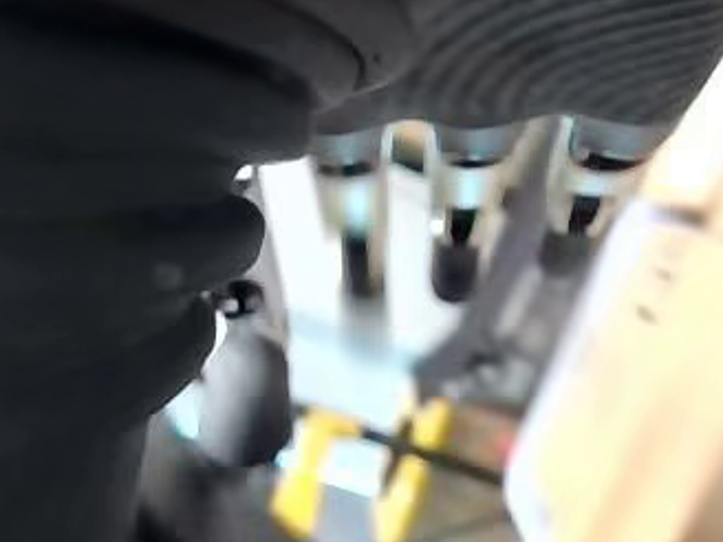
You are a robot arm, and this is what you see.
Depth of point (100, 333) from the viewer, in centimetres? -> 6.1
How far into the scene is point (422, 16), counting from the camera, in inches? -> 2.8
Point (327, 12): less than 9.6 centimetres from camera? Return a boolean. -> True
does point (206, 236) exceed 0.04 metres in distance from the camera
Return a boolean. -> True
